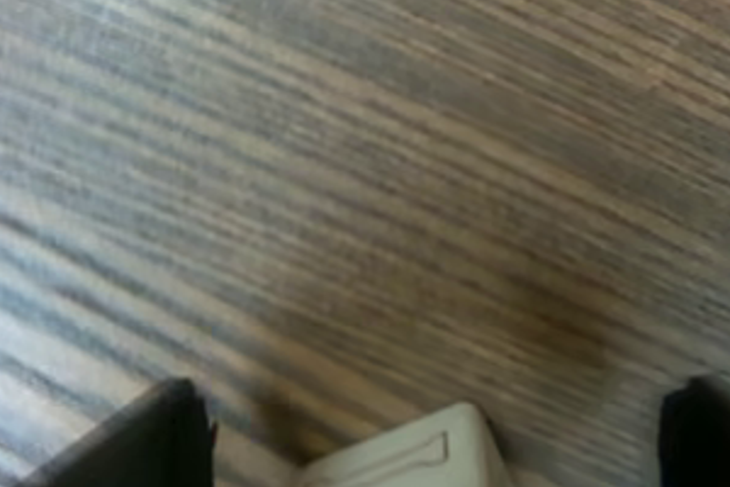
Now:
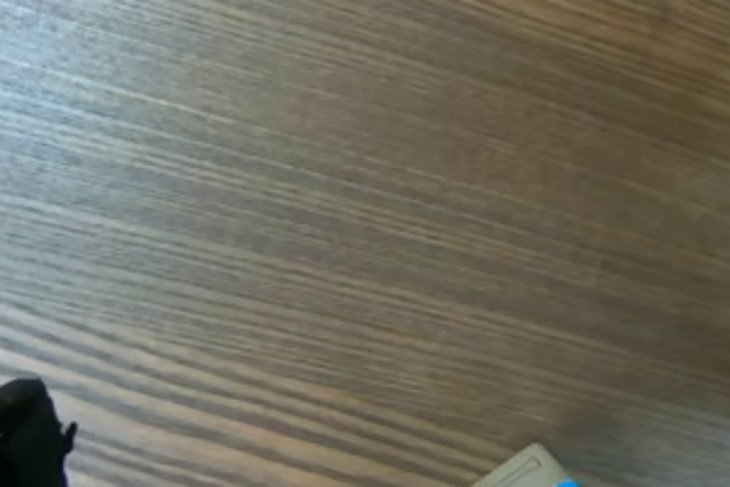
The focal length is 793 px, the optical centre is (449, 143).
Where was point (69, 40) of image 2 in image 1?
out of view
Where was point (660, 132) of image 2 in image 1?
out of view
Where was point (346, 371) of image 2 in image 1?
[83, 173]
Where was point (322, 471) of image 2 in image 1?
[9, 367]
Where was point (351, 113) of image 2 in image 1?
out of view
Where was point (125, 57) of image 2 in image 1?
out of view
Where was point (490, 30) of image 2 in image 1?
out of view
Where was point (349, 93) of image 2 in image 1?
out of view
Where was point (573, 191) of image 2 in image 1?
out of view
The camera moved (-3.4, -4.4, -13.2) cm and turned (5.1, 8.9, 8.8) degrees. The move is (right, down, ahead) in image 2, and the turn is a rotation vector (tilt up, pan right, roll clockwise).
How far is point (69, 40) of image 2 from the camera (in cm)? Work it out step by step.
In image 1: out of view, so can't triangulate
Estimated depth ≈ 22.0 cm
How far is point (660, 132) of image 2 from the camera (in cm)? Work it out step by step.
In image 1: out of view, so can't triangulate
Estimated depth ≈ 24.8 cm
